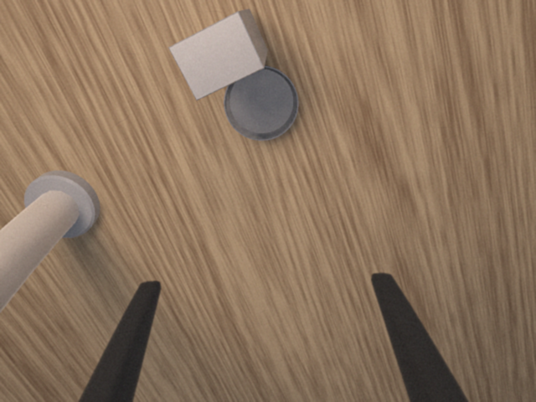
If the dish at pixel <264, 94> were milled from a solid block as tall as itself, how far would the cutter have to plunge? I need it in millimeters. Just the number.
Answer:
12
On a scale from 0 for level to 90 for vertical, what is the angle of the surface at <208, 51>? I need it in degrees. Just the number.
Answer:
0
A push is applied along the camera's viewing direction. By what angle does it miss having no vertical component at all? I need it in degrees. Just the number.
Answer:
64
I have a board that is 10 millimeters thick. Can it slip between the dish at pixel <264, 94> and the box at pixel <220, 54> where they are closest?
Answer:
Nope
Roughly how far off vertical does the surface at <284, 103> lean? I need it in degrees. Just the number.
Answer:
90
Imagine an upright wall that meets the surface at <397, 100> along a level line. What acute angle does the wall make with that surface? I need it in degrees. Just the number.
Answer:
90
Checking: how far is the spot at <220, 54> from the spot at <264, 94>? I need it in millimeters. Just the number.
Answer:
156
